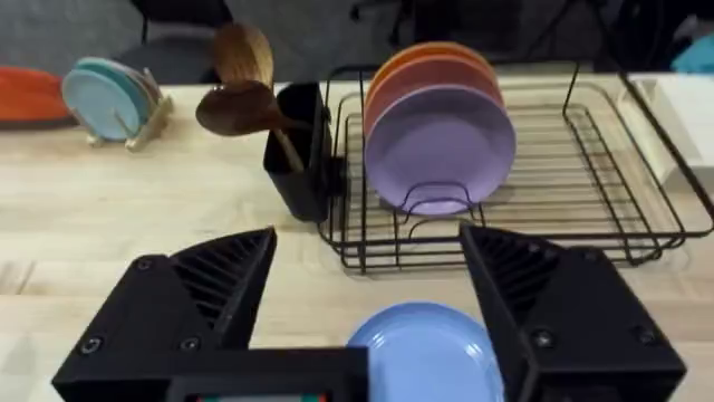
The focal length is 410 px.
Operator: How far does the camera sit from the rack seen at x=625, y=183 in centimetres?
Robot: Approximately 53 cm
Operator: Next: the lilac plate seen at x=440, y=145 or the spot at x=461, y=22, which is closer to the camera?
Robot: The lilac plate seen at x=440, y=145
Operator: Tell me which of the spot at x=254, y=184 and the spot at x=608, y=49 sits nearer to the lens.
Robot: The spot at x=254, y=184
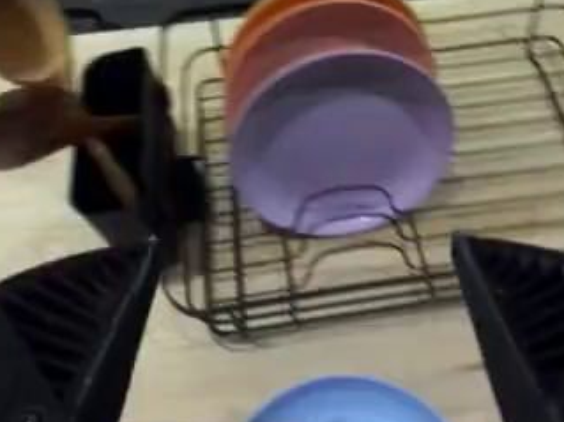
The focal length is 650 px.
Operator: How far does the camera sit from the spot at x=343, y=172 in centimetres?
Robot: Approximately 53 cm
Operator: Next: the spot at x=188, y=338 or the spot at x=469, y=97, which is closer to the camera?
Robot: The spot at x=188, y=338
